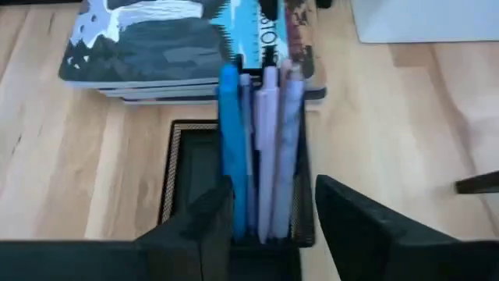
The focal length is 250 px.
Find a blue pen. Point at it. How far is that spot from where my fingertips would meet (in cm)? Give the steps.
Where the fingertips would meet: at (275, 184), depth ≈ 10.9 cm
Blue pen: at (231, 122), depth ≈ 14.1 cm
Forward = object depth - fingertip depth = 14.1 - 10.9 = 3.2 cm
Right of the fingertips ≈ -2.1 cm
Down from the fingertips ≈ -2.9 cm
Straight-line distance = √(forward² + right² + down²) = √(3.2² + (-2.1)² + (-2.9)²) = 4.8 cm
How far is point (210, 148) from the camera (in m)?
0.249
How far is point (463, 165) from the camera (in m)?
0.235
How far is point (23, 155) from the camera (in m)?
0.253
